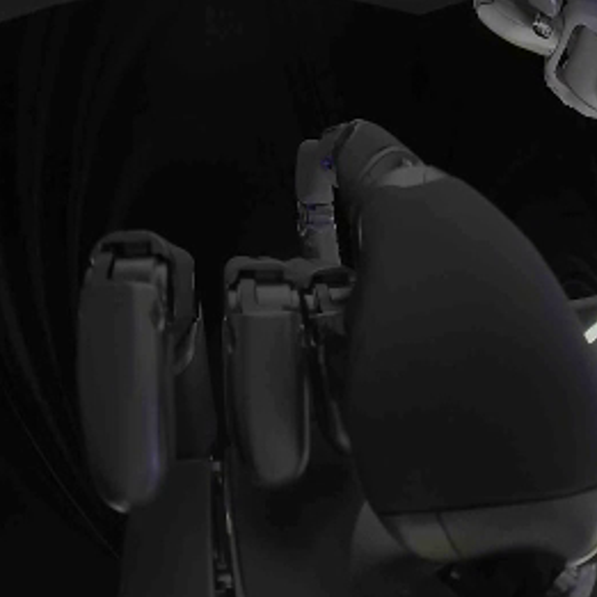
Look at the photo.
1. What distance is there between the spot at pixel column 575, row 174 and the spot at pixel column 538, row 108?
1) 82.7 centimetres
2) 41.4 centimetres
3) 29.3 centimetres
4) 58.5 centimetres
3) 29.3 centimetres
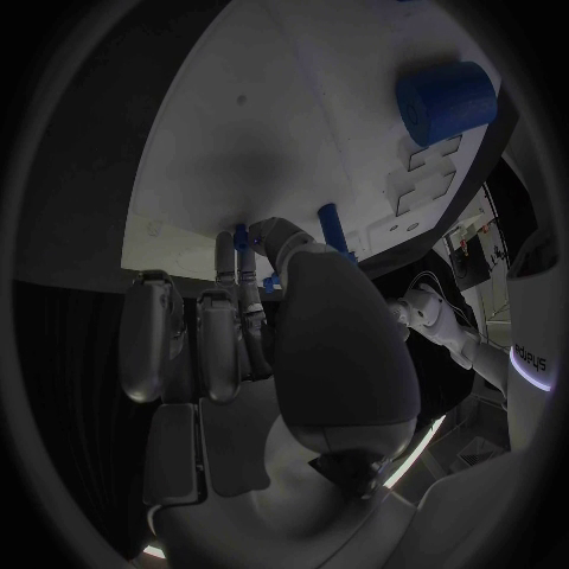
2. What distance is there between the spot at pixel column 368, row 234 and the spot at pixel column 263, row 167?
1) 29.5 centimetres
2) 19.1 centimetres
2) 19.1 centimetres
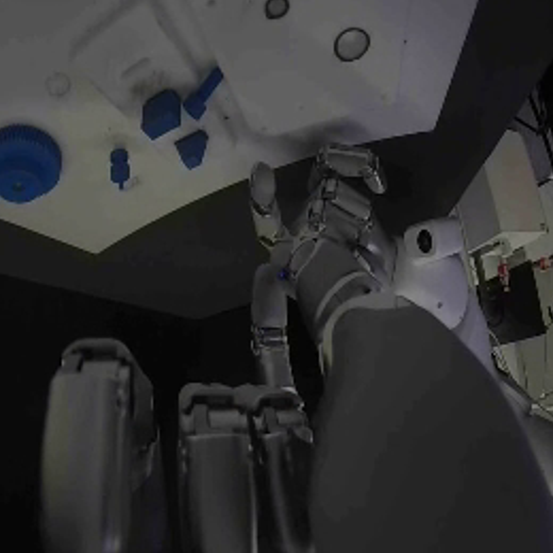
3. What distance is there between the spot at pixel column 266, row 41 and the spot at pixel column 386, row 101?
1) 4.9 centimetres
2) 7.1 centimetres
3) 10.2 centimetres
3) 10.2 centimetres
